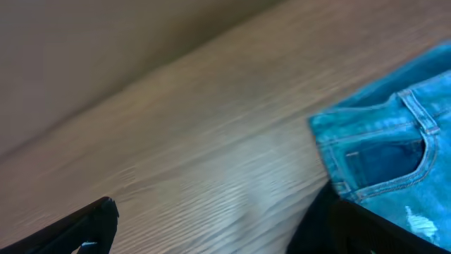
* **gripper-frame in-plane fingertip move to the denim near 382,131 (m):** 0.180 right, 0.042 down
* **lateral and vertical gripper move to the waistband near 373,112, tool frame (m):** 0.177 right, 0.026 down
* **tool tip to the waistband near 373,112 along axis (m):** 0.180
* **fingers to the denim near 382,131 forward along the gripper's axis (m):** 0.162
